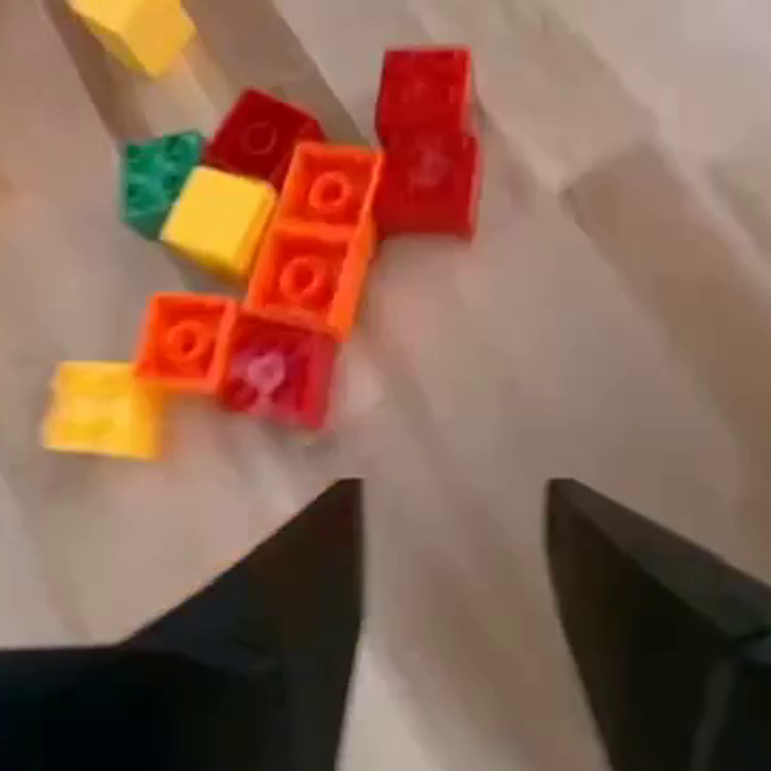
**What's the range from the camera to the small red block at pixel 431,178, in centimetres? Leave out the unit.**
23.5

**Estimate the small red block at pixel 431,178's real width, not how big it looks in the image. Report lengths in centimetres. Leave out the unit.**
3.3

